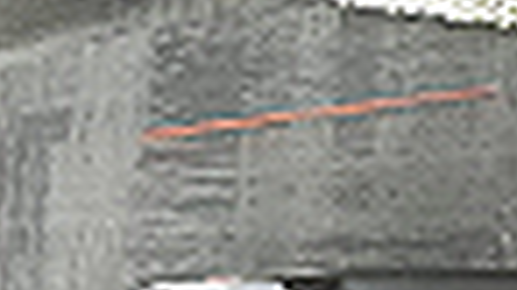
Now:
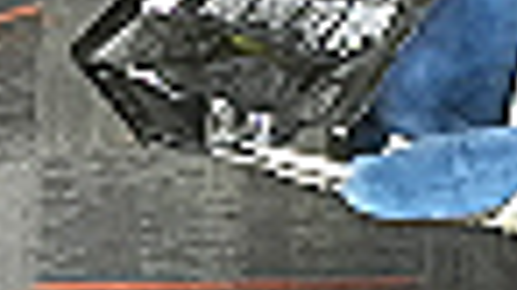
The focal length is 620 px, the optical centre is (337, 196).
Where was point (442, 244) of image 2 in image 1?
[514, 56]
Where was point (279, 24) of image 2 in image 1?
out of view
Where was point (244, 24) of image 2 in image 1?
out of view
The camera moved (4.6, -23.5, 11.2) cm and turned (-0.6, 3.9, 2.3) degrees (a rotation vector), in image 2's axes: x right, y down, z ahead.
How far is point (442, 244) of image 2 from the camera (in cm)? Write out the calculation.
In image 1: (514, 56)
Lens distortion: small
Corrected for the turn = (514, 56) rotated by (0.6, -3.9, -2.3) degrees = (464, 45)
Shift in y = 45 - 244 = -199 px
Pixels from centre = 45 - 196 = -151 px
Depth = (focal length * move down - pixels from centre * move ahead) / shift = (620 * (-23.5) - (-151) * 11.2) / (-199) = (-14570 - (-1691.2)) / (-199) = -12878.8 / (-199) = 64.7 cm
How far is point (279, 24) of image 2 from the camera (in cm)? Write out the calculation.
In image 1: out of view, so can't triangulate
Depth by eye ≈ 49.0 cm
